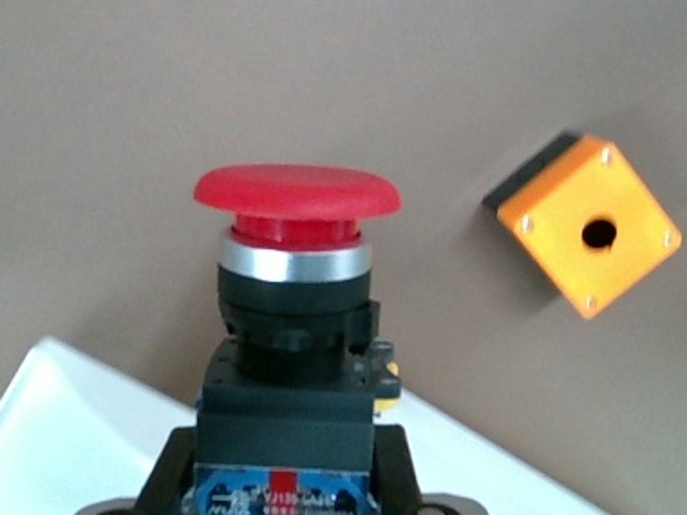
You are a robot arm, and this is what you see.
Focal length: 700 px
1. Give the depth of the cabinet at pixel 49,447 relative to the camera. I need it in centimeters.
Close to 31 centimeters.
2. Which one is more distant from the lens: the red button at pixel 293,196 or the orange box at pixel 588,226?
The orange box is further.
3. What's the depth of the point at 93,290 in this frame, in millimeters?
The depth is 451 millimeters.
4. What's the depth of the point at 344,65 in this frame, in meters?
Approximately 0.42 meters.
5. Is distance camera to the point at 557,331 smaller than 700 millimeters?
Yes.
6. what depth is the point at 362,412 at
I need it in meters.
Roughly 0.13 meters from the viewpoint.
